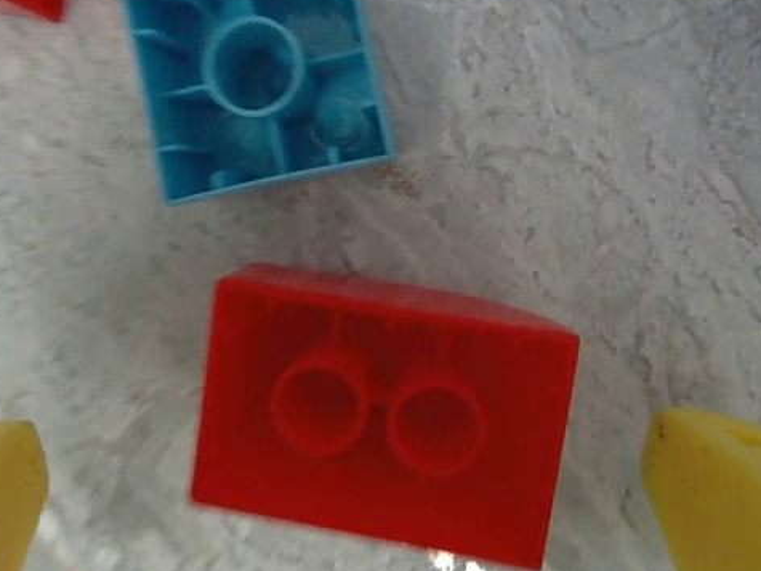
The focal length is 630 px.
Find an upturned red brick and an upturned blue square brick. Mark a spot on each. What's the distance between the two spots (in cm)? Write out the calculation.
Upturned red brick: at (383, 417), depth ≈ 8.6 cm
Upturned blue square brick: at (255, 60), depth ≈ 9.2 cm
Offset across the image ≈ 5.4 cm
Depth offset = 9.2 − 8.6 = 0.6 cm
Distance = √(offset across the image² + depth offset²) = √(5.4² + 0.6²) = 5.4 cm
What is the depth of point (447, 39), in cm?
10.2
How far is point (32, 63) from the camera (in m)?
0.110
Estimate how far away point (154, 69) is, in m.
0.087
